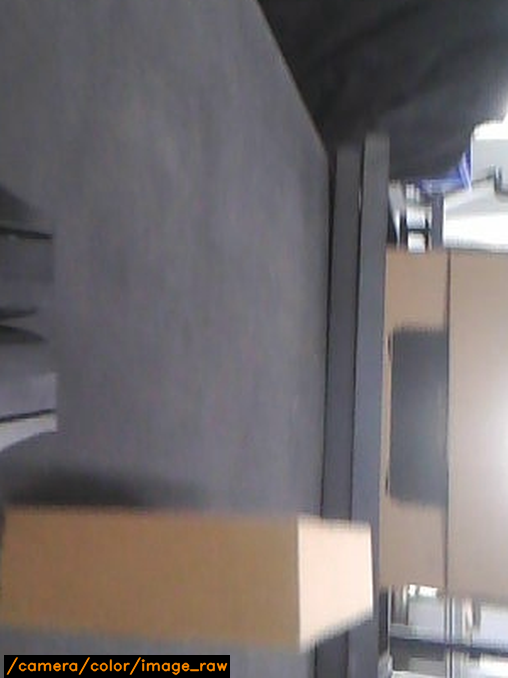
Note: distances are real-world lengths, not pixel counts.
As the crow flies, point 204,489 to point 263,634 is 32.0 cm.
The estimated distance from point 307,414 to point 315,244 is 22.5 cm.
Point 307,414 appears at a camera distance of 104.6 cm.
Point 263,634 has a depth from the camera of 36.6 cm.
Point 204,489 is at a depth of 68.3 cm.
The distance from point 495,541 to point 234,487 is 47.3 cm.
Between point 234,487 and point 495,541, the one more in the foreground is point 234,487.
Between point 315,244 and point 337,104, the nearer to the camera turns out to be point 315,244.
